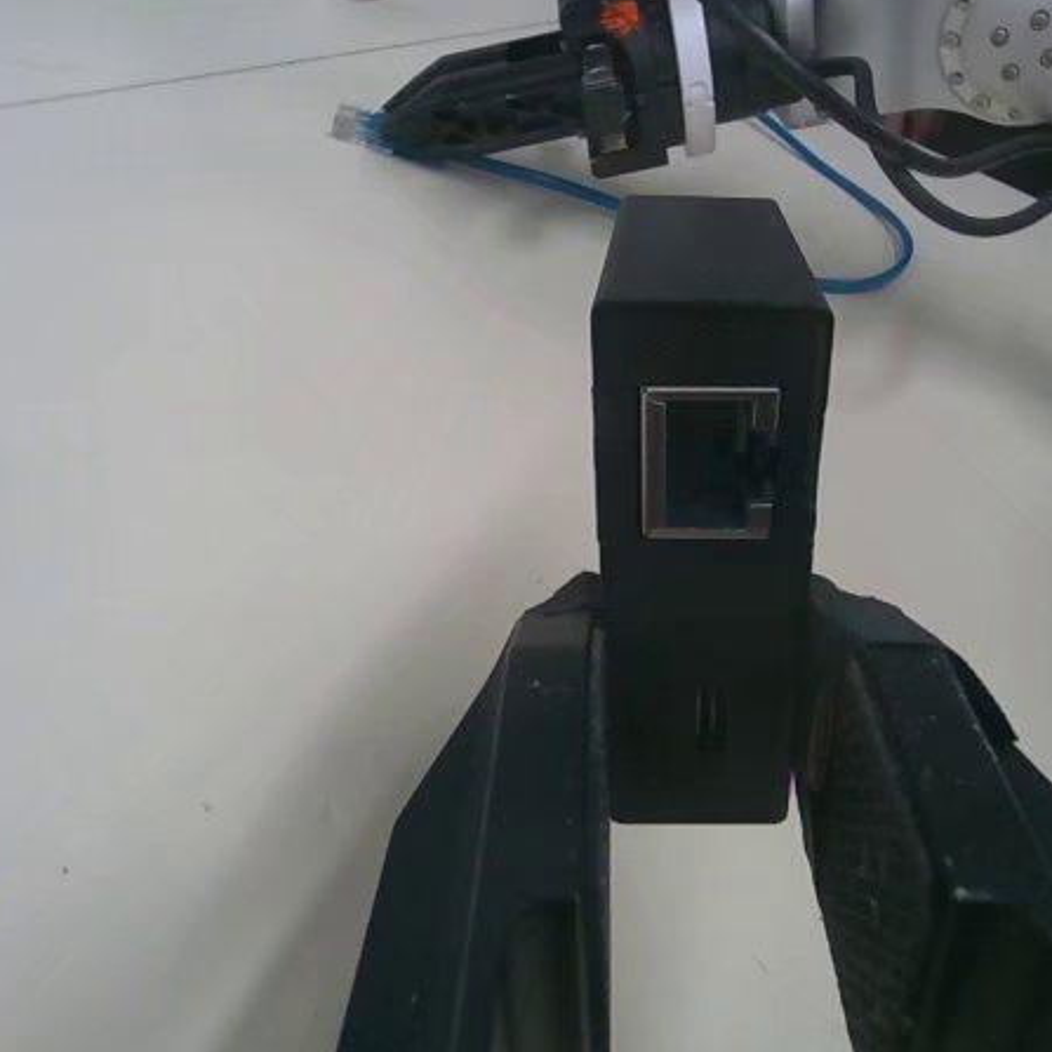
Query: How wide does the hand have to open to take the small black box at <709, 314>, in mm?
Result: Approximately 19 mm.
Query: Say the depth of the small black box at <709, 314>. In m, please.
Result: Approximately 0.077 m.
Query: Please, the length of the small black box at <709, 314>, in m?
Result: Approximately 0.070 m.
